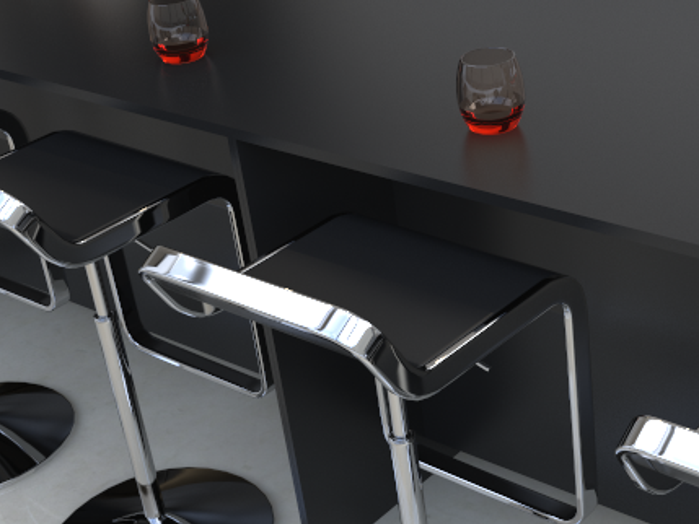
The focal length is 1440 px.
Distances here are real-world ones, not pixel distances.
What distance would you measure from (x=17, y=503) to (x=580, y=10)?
144 centimetres

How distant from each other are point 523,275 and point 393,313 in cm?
18

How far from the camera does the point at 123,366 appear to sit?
2.52 metres

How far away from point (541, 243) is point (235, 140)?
0.51 m

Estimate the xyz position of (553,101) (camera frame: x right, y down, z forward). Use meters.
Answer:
(0.30, -0.24, 2.11)

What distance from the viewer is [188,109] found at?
2260mm

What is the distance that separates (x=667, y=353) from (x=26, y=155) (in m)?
1.11

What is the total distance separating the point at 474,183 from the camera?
6.23ft

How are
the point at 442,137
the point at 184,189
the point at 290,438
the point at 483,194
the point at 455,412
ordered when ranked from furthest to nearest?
the point at 455,412, the point at 290,438, the point at 184,189, the point at 442,137, the point at 483,194

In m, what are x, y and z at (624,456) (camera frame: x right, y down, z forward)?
(0.27, 0.19, 1.41)

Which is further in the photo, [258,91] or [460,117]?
[258,91]

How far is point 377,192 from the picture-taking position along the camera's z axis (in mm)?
2454

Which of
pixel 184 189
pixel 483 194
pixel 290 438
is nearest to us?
pixel 483 194

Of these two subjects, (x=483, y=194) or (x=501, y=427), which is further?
(x=501, y=427)

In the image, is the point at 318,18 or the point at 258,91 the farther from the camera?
the point at 318,18

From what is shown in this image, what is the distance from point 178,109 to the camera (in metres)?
2.27

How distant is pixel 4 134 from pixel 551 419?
117 cm

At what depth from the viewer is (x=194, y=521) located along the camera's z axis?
2.66m

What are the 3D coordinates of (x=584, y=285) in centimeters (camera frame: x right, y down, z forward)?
(37, 4, 228)

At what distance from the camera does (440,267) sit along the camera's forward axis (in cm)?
195

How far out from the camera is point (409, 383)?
1702mm

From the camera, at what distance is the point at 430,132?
6.77 feet

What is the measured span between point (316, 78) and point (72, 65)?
46cm
